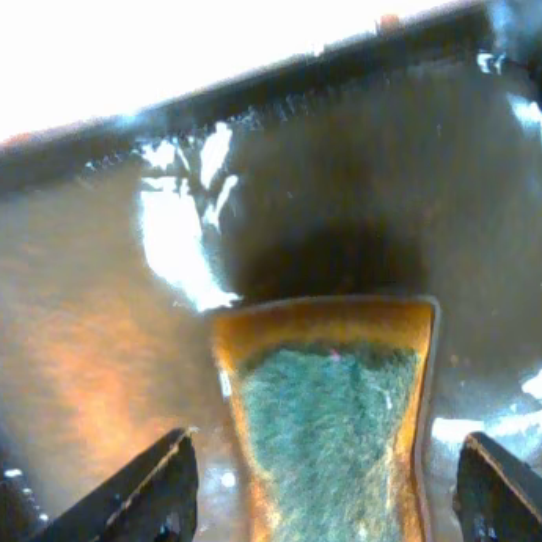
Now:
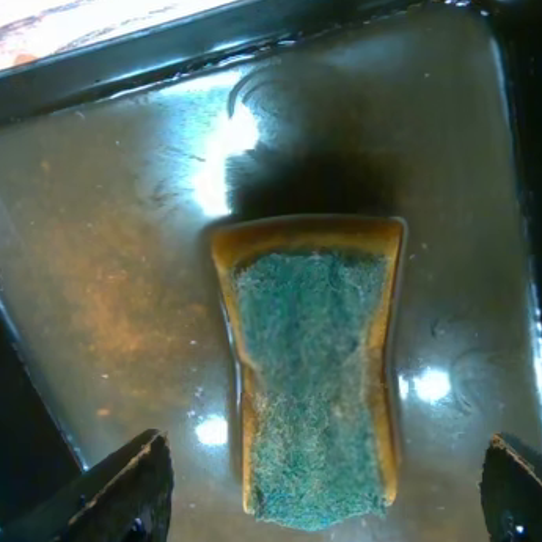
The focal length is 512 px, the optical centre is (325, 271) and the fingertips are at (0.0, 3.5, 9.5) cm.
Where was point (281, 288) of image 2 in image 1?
[295, 389]
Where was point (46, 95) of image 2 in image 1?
[35, 171]
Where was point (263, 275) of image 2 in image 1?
[273, 376]
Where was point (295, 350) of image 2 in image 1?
[312, 463]
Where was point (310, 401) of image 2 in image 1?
[330, 523]
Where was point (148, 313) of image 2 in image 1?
[146, 409]
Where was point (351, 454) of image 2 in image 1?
out of view
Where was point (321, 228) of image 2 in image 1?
[340, 315]
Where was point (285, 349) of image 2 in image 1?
[300, 459]
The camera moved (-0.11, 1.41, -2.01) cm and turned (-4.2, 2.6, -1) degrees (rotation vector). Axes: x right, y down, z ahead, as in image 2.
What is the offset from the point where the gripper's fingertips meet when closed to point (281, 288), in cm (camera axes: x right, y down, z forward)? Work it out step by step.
Same point in image 1: (295, 389)
Lens distortion: small
Without the rotation = (295, 389) rotated by (4.2, -2.6, 1) degrees = (270, 350)
Parallax in y = 350 − 288 = 62 px
Pixels from centre = 350 − 271 = 79 px
Depth = (focal length × move down − pixels from centre × move ahead) / parallax = (512 × 1.41 − 79 × (-2.01)) / 62 = (721.92 − (-158.79)) / 62 = 880.71 / 62 = 14.2 cm
Right of the camera = (x − centre x) × depth / focal length = (281 − 325) × 14.2 / 512 = -1.2 cm
Down from the camera = (y − centre y) × depth / focal length = (288 − 271) × 14.2 / 512 = 0.5 cm
From the fingertips = (right, down, depth) − fingertips = (-1.2, 0.5, 14.2) − (0.0, 3.5, 9.5) = (-1.2, -3.0, 4.7) cm
Would closing now pinch that exact spot? no
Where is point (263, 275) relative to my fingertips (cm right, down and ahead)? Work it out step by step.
Same point in image 1: (273, 376)
Lens distortion: small
Without the rotation = (273, 376) rotated by (4.2, -2.6, 1) degrees = (249, 337)
Parallax in y = 337 − 275 = 62 px
Pixels from centre = 337 − 271 = 66 px
Depth = (focal length × move down − pixels from centre × move ahead) / parallax = (512 × 1.41 − 66 × (-2.01)) / 62 = (721.92 − (-132.66)) / 62 = 854.58 / 62 = 13.8 cm
Right of the camera = (x − centre x) × depth / focal length = (263 − 325) × 13.8 / 512 = -1.7 cm
Down from the camera = (y − centre y) × depth / focal length = (275 − 271) × 13.8 / 512 = 0.1 cm
From the fingertips = (right, down, depth) − fingertips = (-1.7, 0.1, 13.8) − (0.0, 3.5, 9.5) = (-1.7, -3.4, 4.3) cm
Would closing now pinch that exact spot? no
